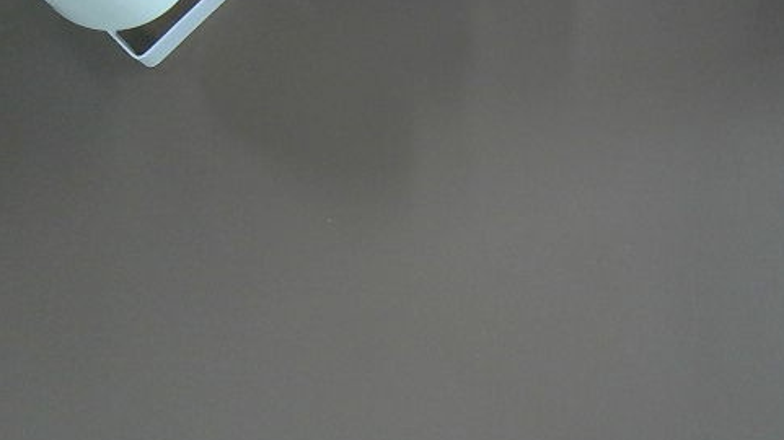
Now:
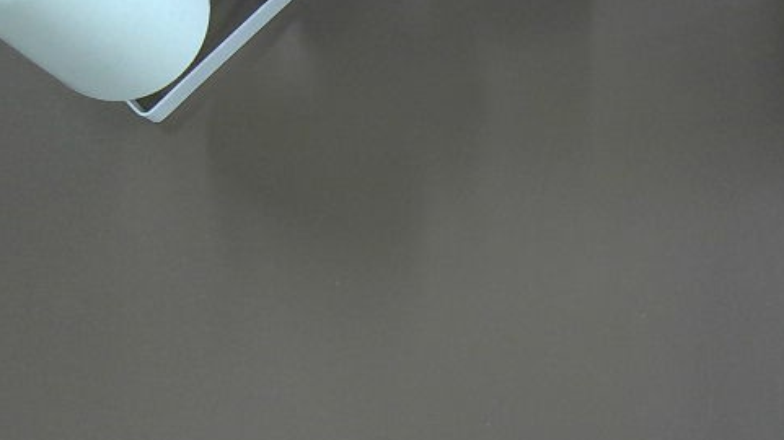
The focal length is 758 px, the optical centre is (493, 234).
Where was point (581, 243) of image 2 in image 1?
[567, 179]
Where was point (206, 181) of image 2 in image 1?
[198, 125]
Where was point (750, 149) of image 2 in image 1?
[730, 85]
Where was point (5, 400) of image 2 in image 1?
[1, 342]
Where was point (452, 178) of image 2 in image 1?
[440, 118]
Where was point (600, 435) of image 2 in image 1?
[589, 365]
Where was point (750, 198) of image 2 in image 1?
[731, 132]
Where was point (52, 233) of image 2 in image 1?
[47, 178]
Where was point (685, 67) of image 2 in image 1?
[666, 8]
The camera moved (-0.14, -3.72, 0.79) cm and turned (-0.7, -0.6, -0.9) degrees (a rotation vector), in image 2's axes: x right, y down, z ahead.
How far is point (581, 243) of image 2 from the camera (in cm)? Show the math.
Match in image 1: (567, 179)
Lens distortion: small
With the camera's turn undone = (567, 179) rotated by (0.7, 0.6, 0.9) degrees = (576, 171)
Disparity in y = 171 - 243 = -72 px
Pixels from centre = 171 - 234 = -63 px
Depth = (focal length * move down - pixels from centre * move ahead) / disparity = (758 * (-3.72) - (-63) * 0.79) / (-72) = (-2819.76 - (-49.77)) / (-72) = -2769.99 / (-72) = 38.5 cm
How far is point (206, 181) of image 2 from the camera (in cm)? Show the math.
Match in image 1: (198, 125)
Lens distortion: small
With the camera's turn undone = (198, 125) rotated by (0.7, 0.6, 0.9) degrees = (208, 111)
Disparity in y = 111 - 181 = -70 px
Pixels from centre = 111 - 234 = -123 px
Depth = (focal length * move down - pixels from centre * move ahead) / disparity = (758 * (-3.72) - (-123) * 0.79) / (-70) = (-2819.76 - (-97.17)) / (-70) = -2722.59 / (-70) = 38.9 cm
